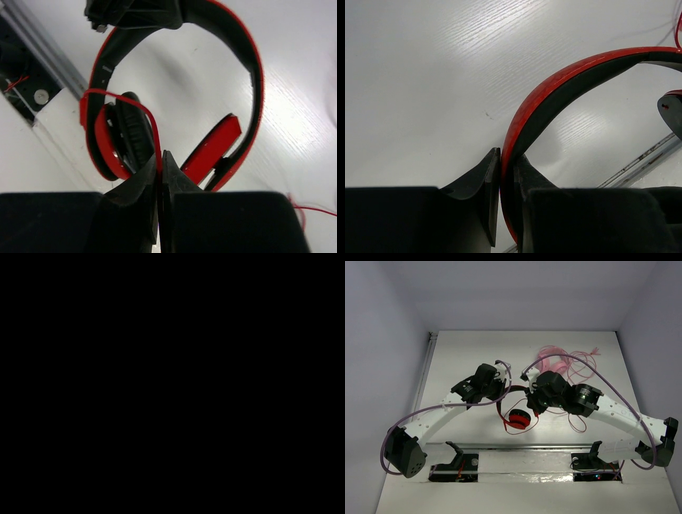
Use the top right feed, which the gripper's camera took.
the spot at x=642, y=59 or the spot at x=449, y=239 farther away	spot at x=642, y=59
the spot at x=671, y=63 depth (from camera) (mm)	111
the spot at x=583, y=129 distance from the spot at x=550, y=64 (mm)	106
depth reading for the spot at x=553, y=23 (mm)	278
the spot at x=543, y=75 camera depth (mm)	285
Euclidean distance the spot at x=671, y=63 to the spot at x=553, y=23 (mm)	201
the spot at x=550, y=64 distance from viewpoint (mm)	285
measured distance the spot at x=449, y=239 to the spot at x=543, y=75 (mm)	266
